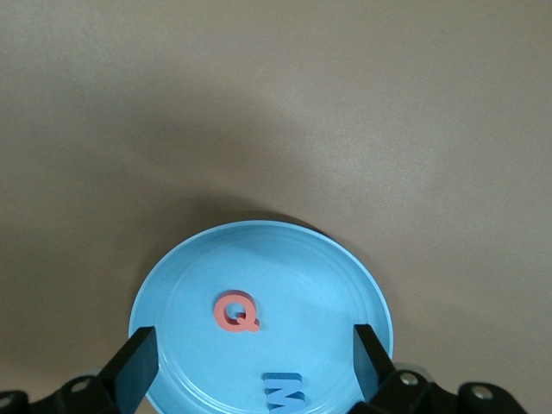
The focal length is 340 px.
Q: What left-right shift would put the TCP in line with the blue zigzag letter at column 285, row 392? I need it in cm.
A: Best guess: 1.8 cm to the right.
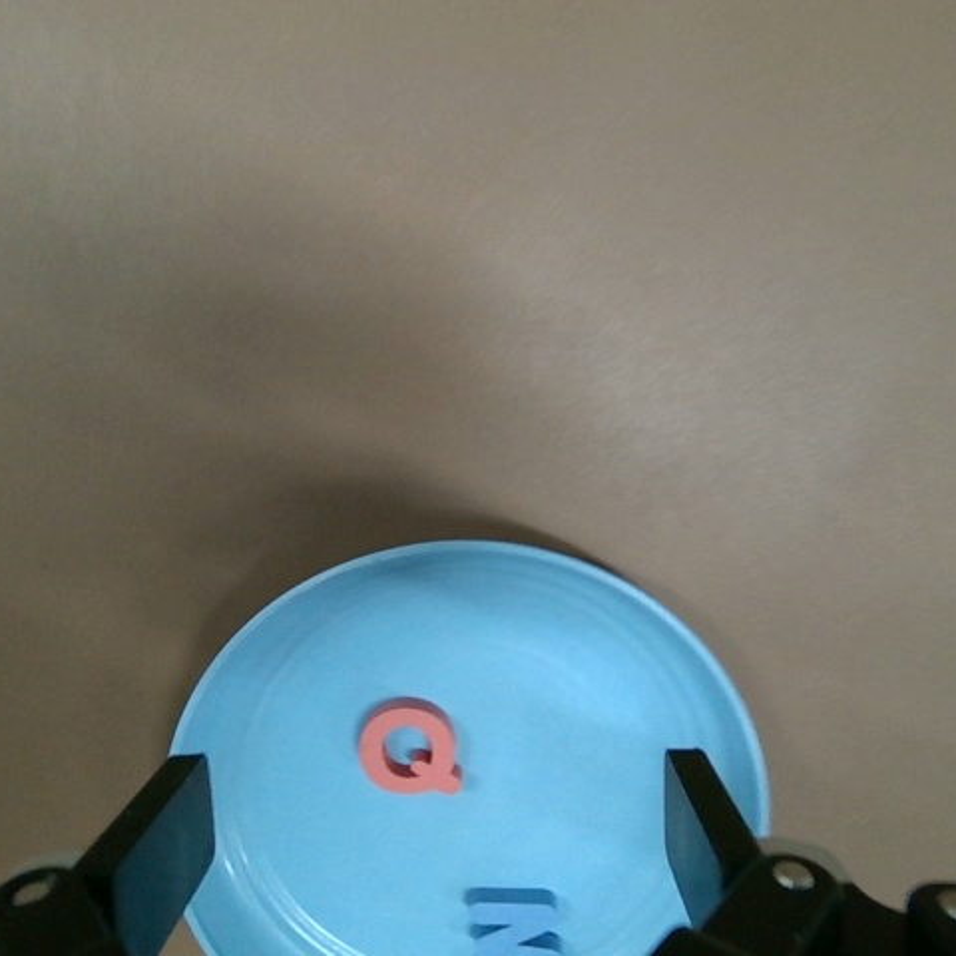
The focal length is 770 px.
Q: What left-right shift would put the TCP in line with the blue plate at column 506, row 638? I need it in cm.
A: Best guess: 1.7 cm to the right.
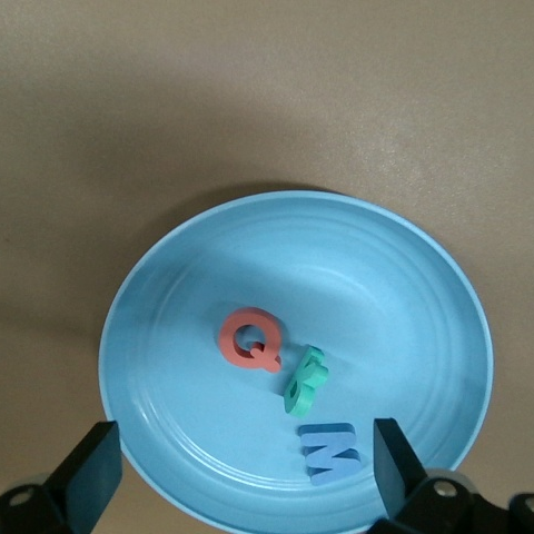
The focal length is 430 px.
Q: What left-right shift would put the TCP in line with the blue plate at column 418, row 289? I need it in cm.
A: Best guess: 8.4 cm to the right.
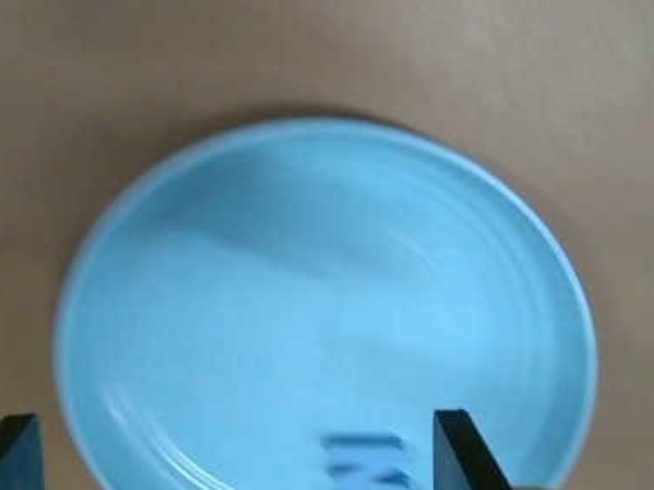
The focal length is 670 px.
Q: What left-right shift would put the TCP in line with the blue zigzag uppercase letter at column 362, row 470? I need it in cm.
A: Best guess: 4.4 cm to the right.
